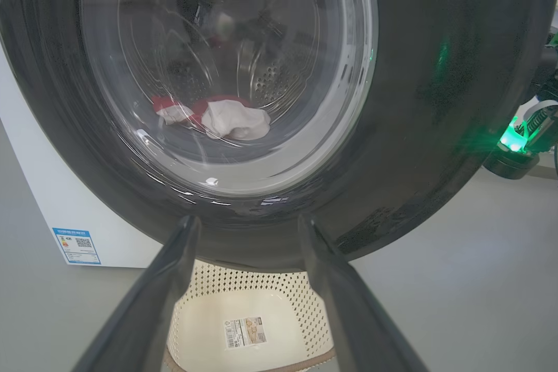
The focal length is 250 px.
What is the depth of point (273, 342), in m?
0.513
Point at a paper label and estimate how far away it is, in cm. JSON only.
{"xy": [243, 329], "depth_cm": 52.6}
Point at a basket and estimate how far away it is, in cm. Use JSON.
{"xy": [231, 296], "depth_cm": 57.5}
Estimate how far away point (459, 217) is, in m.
0.990
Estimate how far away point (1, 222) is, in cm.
62.5
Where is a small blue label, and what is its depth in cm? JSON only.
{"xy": [75, 242], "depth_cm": 50.5}
